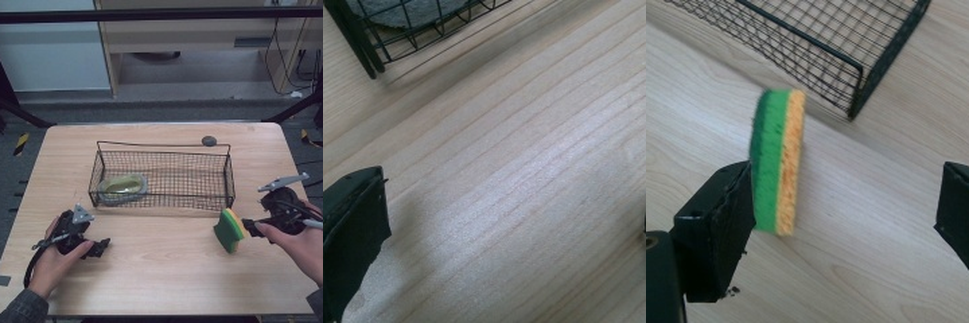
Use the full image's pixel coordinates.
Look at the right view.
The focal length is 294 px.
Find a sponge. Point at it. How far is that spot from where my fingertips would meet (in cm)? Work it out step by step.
Where the fingertips would meet: pixel (843, 178), depth ≈ 11.2 cm
Sponge: pixel (778, 162), depth ≈ 14.5 cm
Ahead = object depth − fingertip depth = 14.5 − 11.2 = 3.3 cm
Right of the fingertips ≈ -3.0 cm
Down from the fingertips ≈ -0.6 cm
Total distance = √(ahead² + right² + down²) = √(3.3² + (-3.0)² + (-0.6)²) = 4.5 cm
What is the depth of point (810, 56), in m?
0.278
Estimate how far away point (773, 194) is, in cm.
14.4
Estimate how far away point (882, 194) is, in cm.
24.4
